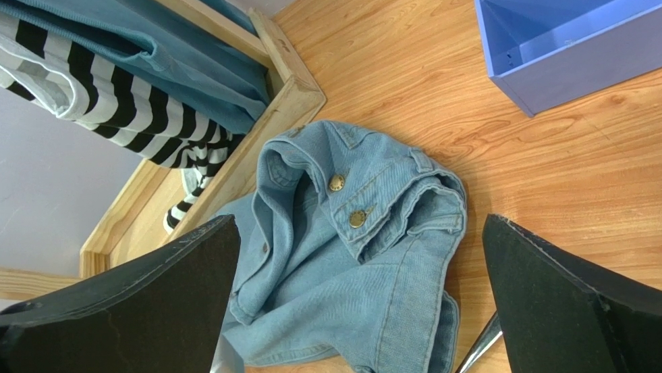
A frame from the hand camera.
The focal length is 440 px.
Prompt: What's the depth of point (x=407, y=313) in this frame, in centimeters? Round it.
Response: About 31 cm.

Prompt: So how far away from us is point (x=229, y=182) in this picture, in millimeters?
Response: I'd estimate 570 mm.

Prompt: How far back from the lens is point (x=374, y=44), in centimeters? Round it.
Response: Point (x=374, y=44) sits about 51 cm away.

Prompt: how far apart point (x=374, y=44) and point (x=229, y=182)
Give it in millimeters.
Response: They're about 252 mm apart.

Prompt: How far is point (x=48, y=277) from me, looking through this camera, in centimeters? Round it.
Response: Roughly 74 cm from the viewpoint.

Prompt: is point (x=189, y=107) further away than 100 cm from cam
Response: No.

